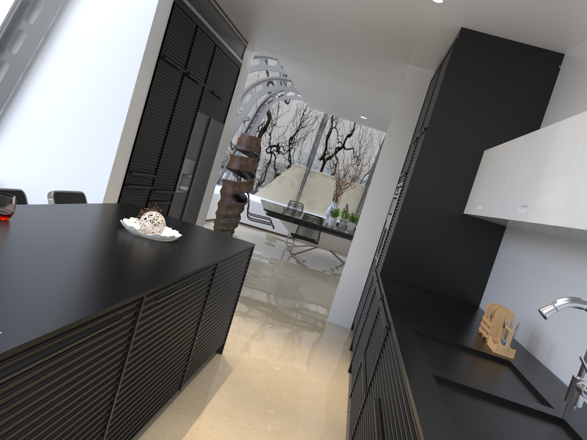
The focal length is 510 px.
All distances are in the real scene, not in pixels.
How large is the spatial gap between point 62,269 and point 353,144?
35.3ft

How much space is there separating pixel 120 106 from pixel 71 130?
49cm

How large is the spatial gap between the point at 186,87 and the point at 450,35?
260 centimetres

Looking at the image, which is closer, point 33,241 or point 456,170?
point 33,241

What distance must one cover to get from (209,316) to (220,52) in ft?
12.4

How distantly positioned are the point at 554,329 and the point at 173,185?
419cm

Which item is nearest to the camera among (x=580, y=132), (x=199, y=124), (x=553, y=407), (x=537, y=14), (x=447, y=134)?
(x=553, y=407)

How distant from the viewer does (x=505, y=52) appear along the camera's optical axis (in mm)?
3919

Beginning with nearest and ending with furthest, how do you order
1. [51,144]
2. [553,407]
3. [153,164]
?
[553,407] → [51,144] → [153,164]

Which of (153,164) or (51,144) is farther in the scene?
(153,164)

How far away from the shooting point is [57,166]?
4.36 m

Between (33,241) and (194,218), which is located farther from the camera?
(194,218)

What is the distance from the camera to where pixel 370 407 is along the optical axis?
2.42 m

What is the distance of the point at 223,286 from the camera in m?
3.08

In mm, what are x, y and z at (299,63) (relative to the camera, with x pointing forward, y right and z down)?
(6861, 81, -2116)

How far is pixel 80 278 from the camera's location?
1.71 metres

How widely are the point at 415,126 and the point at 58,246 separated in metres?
4.18

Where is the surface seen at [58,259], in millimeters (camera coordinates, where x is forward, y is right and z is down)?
(1846, -853, 145)

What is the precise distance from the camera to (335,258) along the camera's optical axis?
36.7 ft

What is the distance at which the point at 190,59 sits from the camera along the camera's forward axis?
16.7ft

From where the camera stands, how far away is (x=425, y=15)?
3948 millimetres

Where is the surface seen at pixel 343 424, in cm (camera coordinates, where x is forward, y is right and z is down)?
(321, 32, 129)

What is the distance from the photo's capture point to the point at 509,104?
3.93 metres
